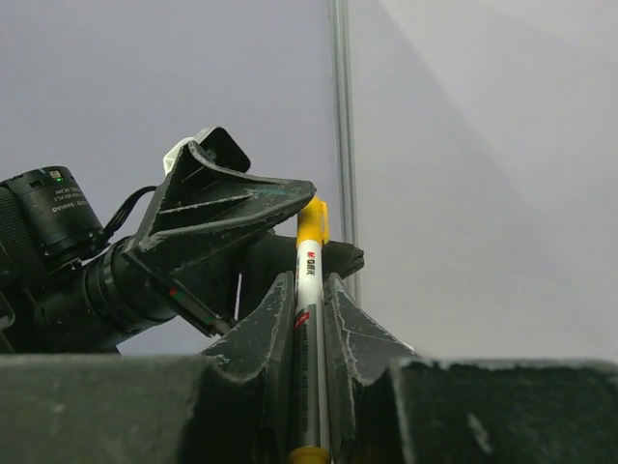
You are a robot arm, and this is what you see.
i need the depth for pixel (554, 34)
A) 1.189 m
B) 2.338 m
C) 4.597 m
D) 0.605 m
D)

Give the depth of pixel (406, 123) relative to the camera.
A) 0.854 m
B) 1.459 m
A)

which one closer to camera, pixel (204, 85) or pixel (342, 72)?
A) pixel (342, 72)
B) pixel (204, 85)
B)

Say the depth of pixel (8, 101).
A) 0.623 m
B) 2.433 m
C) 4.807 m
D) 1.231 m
A)

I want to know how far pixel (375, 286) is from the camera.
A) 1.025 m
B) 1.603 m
A)

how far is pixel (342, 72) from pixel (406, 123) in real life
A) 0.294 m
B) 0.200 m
B)

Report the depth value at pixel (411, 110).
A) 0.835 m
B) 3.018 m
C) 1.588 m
A)

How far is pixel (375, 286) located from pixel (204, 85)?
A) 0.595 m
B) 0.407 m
A)

